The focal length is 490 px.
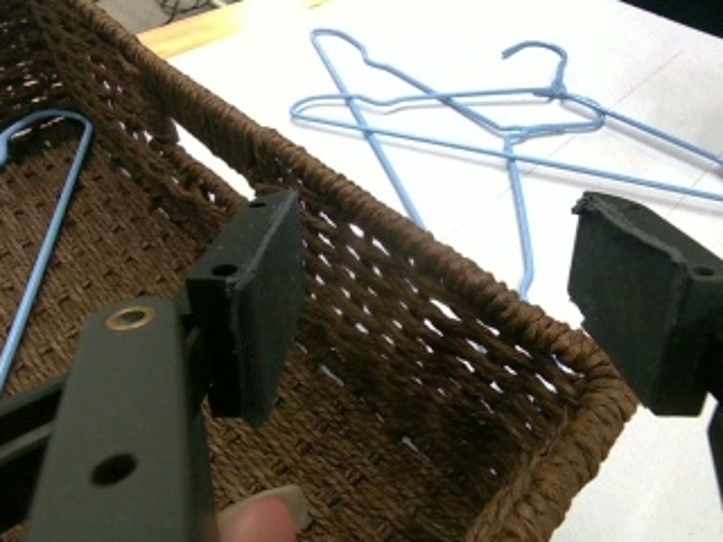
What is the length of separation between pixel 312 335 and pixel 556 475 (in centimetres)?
15.3

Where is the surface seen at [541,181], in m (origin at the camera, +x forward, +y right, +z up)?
(0.332, 0.126, 0.063)

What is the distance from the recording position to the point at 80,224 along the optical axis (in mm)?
299

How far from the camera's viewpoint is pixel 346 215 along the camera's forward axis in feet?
0.544

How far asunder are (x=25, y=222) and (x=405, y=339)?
25.1 cm

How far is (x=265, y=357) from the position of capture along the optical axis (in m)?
0.087

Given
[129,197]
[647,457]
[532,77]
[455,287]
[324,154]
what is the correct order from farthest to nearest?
[532,77]
[324,154]
[129,197]
[647,457]
[455,287]

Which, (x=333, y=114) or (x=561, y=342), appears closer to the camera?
(x=561, y=342)

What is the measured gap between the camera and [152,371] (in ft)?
0.220

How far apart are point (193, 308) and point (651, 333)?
0.253 ft

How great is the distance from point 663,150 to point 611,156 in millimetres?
47

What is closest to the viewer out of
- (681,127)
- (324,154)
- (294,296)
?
(294,296)

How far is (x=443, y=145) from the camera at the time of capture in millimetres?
355

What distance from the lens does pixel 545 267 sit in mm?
283

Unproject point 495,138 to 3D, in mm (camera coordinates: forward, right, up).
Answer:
(363, 102, 100)

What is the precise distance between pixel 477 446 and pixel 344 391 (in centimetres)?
7.6

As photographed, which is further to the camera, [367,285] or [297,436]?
[297,436]

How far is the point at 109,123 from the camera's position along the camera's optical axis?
0.969 feet

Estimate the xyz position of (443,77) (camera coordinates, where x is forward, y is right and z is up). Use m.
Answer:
(0.416, 0.072, 0.167)

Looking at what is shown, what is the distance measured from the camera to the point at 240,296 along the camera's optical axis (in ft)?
0.257

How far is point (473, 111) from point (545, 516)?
0.339 m

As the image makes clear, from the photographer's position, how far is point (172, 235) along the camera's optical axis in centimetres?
29.5

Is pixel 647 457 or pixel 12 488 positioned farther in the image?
pixel 647 457
